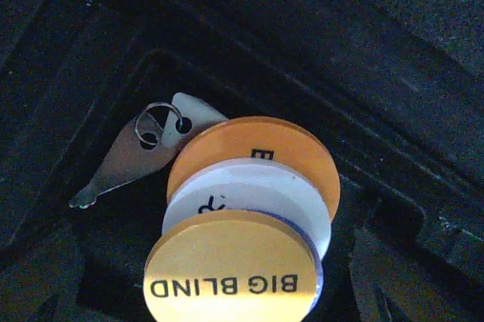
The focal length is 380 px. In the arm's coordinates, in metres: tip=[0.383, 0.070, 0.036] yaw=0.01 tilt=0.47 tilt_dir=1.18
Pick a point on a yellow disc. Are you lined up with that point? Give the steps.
Yellow disc: pixel (232, 271)
Where the gripper would land: (214, 238)
Error right in the image ≈ 0.005 m
Error up in the image ≈ -0.009 m
Image right, in the arm's axes = (cos(yaw), sin(yaw)) = (cos(0.01), sin(0.01)) = (1.000, 0.010)
Image up, in the arm's axes = (-sin(yaw), cos(yaw)) = (-0.010, 1.000)
Move = error right × image right + error up × image up = 0.005 × (1.000, 0.010) + (-0.009) × (-0.010, 1.000) = (0.005, -0.009) m
New position = tip + move = (0.383, 0.070) + (0.005, -0.009) = (0.388, 0.061) m
Distance to move = √(0.005² + (-0.009)²) = 0.010 m
Lined up (within 0.02 m)? 0.010 < 0.02, so yes
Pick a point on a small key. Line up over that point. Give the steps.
Small key: pixel (128, 163)
Where the gripper would land: (214, 238)
Error right in the image ≈ -0.023 m
Error up in the image ≈ 0.016 m
Image right, in the arm's axes = (cos(yaw), sin(yaw)) = (cos(0.01), sin(0.01)) = (1.000, 0.010)
Image up, in the arm's axes = (-sin(yaw), cos(yaw)) = (-0.010, 1.000)
Move = error right × image right + error up × image up = -0.023 × (1.000, 0.010) + 0.016 × (-0.010, 1.000) = (-0.023, 0.016) m
New position = tip + move = (0.383, 0.070) + (-0.023, 0.016) = (0.360, 0.086) m
Distance to move = √((-0.023)² + 0.016²) = 0.028 m
Lined up to begin with (within 0.02 m)? 0.028 ≥ 0.02, so no
